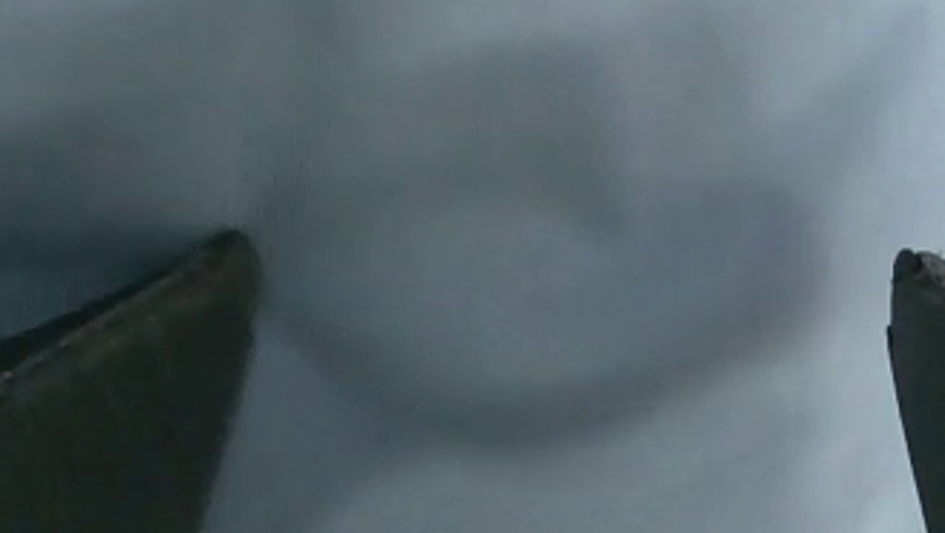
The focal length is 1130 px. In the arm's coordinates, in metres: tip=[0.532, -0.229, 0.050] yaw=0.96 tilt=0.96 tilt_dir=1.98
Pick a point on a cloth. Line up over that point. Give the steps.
Cloth: at (583, 73)
Where the gripper would land: (464, 238)
Error right in the picture ≈ 0.019 m
Error up in the picture ≈ 0.025 m
Picture right, in the arm's axes = (cos(yaw), sin(yaw)) = (cos(0.96), sin(0.96)) = (0.574, 0.819)
Picture up, in the arm's axes = (-sin(yaw), cos(yaw)) = (-0.819, 0.574)
Move = error right × picture right + error up × picture up = 0.019 × (0.574, 0.819) + 0.025 × (-0.819, 0.574) = (-0.010, 0.030) m
New position = tip + move = (0.532, -0.229) + (-0.010, 0.030) = (0.522, -0.199) m
Distance to move = √((-0.010)² + 0.030²) = 0.032 m
Lined up before the move (within 0.02 m)? 0.032 ≥ 0.02, so no
